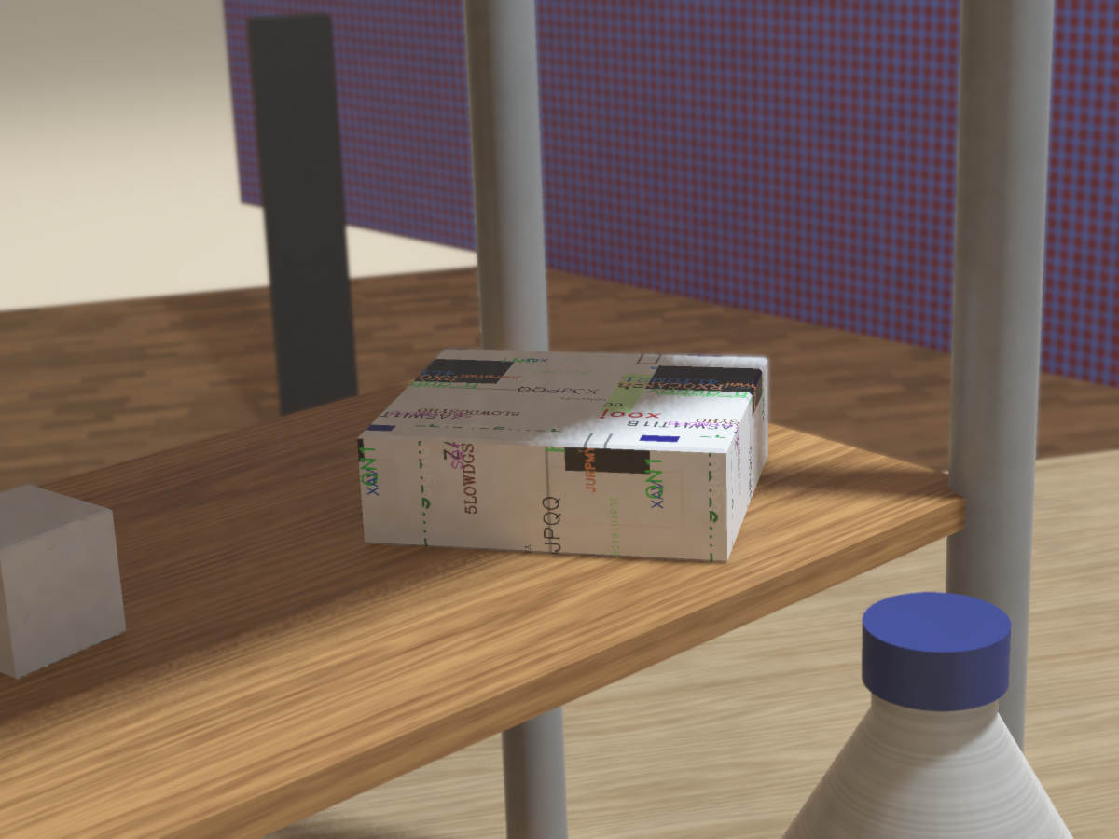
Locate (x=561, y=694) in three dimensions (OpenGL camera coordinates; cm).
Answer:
(0.0, -5.7, -41.3)

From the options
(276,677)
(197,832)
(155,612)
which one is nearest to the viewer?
(197,832)

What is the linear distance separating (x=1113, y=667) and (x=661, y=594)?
0.443 m

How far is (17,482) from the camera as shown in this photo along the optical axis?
12.064 feet

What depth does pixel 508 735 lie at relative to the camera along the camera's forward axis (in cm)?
66.9

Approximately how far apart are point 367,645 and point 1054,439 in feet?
11.162

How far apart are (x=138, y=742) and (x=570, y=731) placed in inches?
16.62

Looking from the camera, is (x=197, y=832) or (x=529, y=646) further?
(x=529, y=646)

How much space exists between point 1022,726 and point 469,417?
167 millimetres

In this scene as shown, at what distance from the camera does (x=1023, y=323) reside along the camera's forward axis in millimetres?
479

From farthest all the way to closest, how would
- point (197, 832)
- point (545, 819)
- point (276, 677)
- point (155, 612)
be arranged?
1. point (545, 819)
2. point (155, 612)
3. point (276, 677)
4. point (197, 832)

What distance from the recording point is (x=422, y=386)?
1.662 ft

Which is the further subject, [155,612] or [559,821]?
[559,821]

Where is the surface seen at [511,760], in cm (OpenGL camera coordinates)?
(-1.6, -11.5, -67.1)

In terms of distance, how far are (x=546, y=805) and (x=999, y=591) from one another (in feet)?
0.743

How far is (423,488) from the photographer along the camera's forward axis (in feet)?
1.548

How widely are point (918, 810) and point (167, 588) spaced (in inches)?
6.98

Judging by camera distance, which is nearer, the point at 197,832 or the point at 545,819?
the point at 197,832

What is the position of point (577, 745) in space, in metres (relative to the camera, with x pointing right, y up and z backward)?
(0.007, -0.128, -0.783)

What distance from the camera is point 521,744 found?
667 mm

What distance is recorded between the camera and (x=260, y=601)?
450 mm

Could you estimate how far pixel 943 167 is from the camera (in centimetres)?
413.5

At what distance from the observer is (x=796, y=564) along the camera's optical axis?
45.9cm
